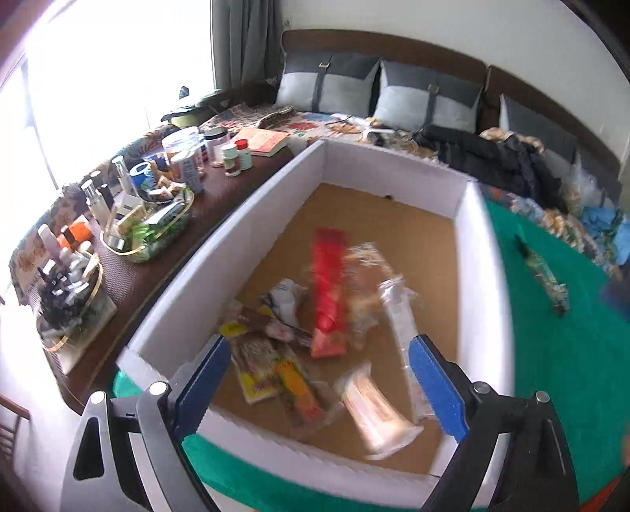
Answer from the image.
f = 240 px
Nearer to camera: pixel [467, 385], or pixel [359, 95]?
Answer: pixel [467, 385]
Nearer to camera: pixel [339, 151], or pixel [203, 446]?
Answer: pixel [203, 446]
Nearer to camera: pixel [126, 391], or pixel [185, 433]?
Answer: pixel [185, 433]
If I'm looking through this camera, how far away is pixel [445, 273] in cm?
Answer: 34
How much is the distance from pixel [467, 385] to pixel [339, 151] in cm?
Answer: 45
